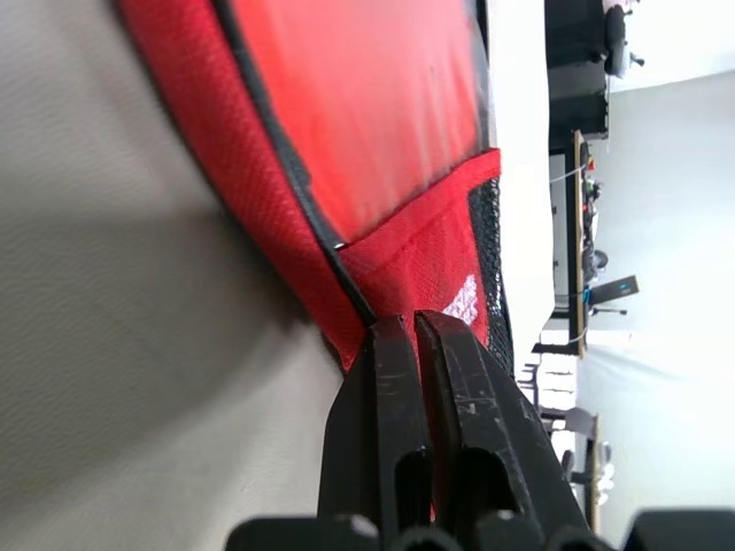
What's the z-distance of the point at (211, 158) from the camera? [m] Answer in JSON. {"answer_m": 0.080}
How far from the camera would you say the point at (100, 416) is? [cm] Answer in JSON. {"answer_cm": 7.1}
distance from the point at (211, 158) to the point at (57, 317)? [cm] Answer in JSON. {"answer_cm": 3.6}
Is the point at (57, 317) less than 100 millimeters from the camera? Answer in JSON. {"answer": true}
